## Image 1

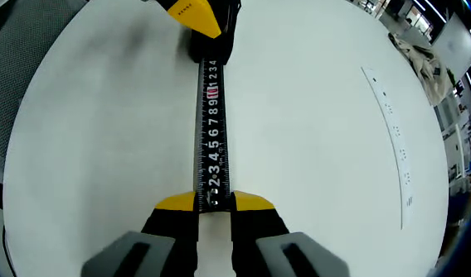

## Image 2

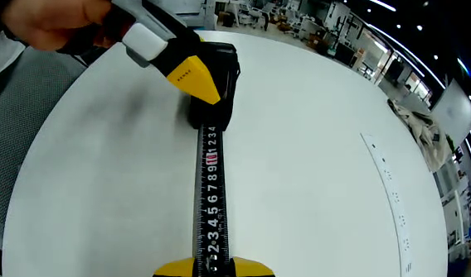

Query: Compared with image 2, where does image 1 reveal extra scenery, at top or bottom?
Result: Bottom
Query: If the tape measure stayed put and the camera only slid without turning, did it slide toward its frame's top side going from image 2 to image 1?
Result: No
